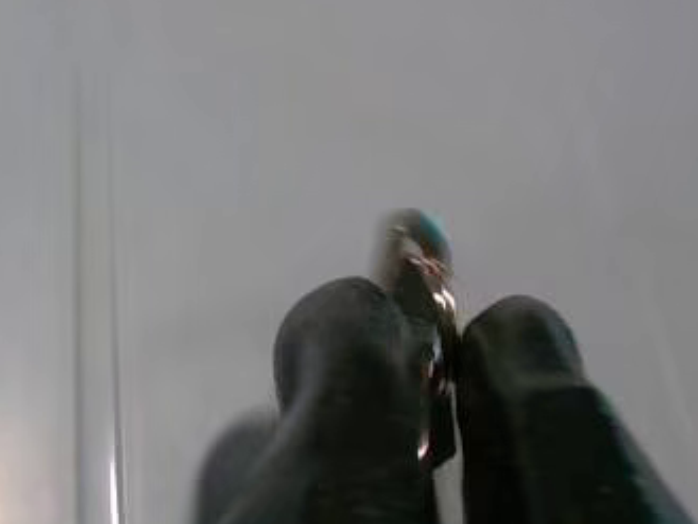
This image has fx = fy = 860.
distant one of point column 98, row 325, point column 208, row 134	Point column 208, row 134.
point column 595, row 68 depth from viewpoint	0.236 m.
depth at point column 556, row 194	0.197 m.
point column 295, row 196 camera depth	0.158 m.
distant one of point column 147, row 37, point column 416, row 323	Point column 147, row 37.
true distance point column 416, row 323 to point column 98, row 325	0.049 m.
